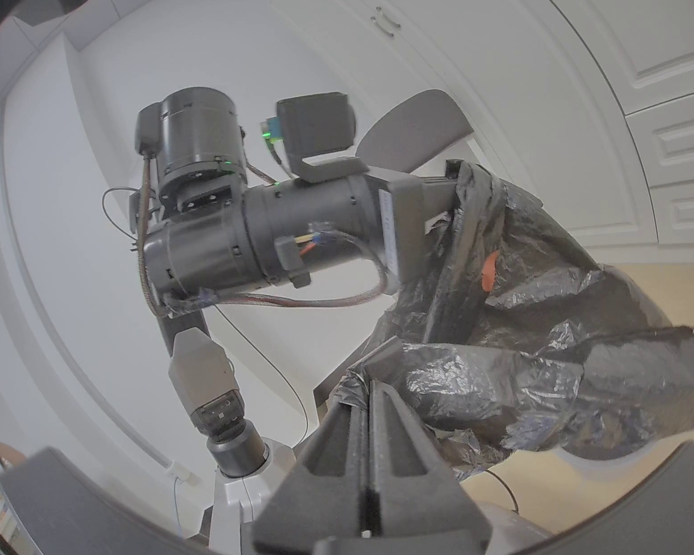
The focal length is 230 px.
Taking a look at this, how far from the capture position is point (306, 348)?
1076mm

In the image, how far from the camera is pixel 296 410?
81.5 centimetres

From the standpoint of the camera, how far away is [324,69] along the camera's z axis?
33.43 inches

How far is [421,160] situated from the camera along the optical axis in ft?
2.19

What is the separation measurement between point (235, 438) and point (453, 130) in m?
0.88

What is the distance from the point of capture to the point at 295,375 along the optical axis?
1065 mm

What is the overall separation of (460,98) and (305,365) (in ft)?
4.05

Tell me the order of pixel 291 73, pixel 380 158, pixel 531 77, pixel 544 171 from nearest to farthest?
1. pixel 531 77
2. pixel 544 171
3. pixel 380 158
4. pixel 291 73

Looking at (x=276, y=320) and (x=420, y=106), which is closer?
(x=420, y=106)

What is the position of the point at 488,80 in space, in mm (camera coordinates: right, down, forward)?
(378, -534, 433)

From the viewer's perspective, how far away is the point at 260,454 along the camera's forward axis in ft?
0.98

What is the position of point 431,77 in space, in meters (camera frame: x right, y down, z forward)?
(0.260, -0.634, 0.558)

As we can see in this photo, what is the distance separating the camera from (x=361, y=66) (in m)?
0.71

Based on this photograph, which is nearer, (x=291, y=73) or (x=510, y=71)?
(x=510, y=71)

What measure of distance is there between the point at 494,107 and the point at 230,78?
1073 mm

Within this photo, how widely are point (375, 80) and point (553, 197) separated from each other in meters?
0.77

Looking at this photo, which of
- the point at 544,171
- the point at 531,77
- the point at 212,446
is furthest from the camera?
the point at 544,171

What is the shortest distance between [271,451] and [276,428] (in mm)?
580

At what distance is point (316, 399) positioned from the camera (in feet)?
3.39

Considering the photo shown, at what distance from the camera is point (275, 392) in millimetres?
802

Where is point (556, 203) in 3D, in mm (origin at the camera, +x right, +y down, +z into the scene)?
(648, -224, 535)

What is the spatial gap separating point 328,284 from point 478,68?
0.96 metres
